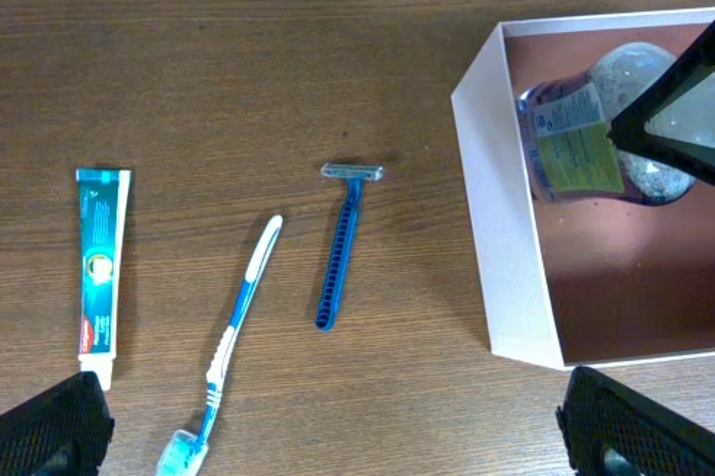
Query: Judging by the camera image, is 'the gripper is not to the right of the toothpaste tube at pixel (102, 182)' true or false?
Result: False
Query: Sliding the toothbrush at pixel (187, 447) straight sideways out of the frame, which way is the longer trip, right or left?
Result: Right
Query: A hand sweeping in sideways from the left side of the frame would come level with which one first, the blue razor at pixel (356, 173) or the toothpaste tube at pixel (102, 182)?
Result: The toothpaste tube
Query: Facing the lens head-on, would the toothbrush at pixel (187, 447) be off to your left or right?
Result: Right
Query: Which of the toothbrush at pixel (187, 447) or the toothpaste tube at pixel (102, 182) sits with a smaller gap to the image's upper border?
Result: The toothpaste tube
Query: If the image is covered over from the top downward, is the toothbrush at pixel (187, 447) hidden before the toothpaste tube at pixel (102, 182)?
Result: No
